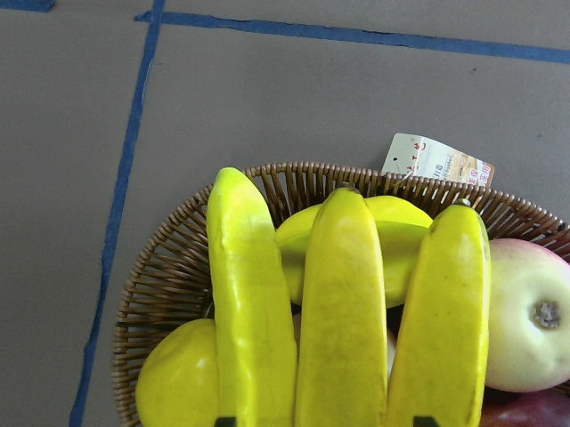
Q: In this picture, how far from the camera is the spot at (122, 157) in mm?
A: 314 millimetres
Q: In this picture, how far from the camera is the spot at (509, 170) in mm?
A: 289 millimetres
Q: In this picture, how far from the camera is the spot at (310, 122) in mm?
A: 305 millimetres
Q: In this picture, how far from the camera is the spot at (462, 91) in mm?
A: 298 millimetres
Q: In this picture, how far from the camera is the spot at (439, 91) in mm?
A: 299 millimetres
Q: In this picture, how far from the camera is the spot at (468, 89) in mm?
A: 298 millimetres
Q: How much is the distance from the spot at (468, 89) to the spot at (462, 91) in mm?
A: 4 millimetres
Q: What's the 3D distance the spot at (310, 122) to the spot at (509, 170) in mm?
A: 145 millimetres
